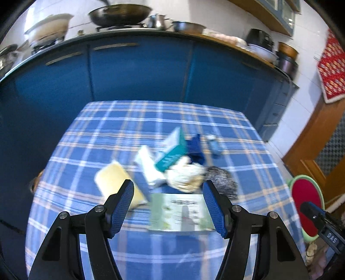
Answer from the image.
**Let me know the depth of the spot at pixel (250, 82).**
Approx. 60.4 cm.

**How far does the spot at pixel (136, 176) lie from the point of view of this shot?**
Approx. 22.4 cm.

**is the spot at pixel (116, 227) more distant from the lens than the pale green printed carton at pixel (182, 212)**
No.

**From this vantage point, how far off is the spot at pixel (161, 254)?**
Approx. 13.8 cm.

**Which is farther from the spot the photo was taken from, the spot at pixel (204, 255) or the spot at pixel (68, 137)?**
The spot at pixel (68, 137).

